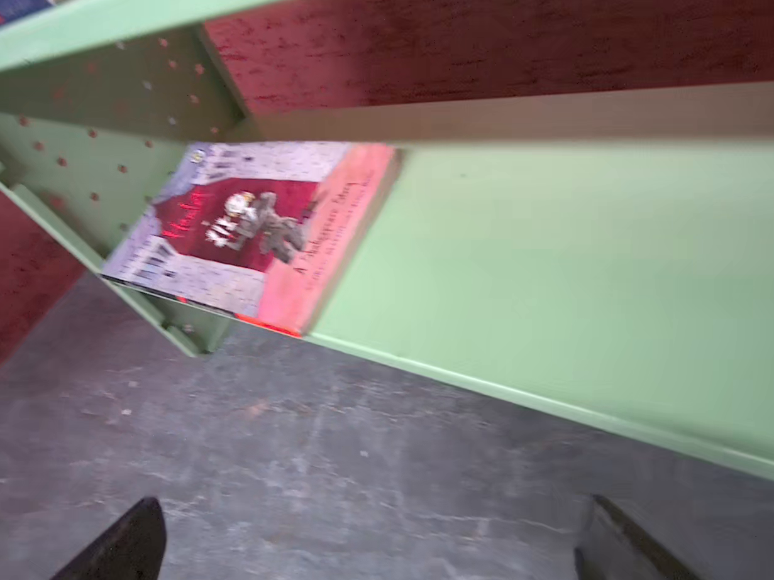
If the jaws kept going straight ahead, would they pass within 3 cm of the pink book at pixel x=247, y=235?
No
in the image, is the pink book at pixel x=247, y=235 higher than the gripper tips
Yes
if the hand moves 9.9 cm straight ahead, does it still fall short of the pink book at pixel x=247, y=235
Yes
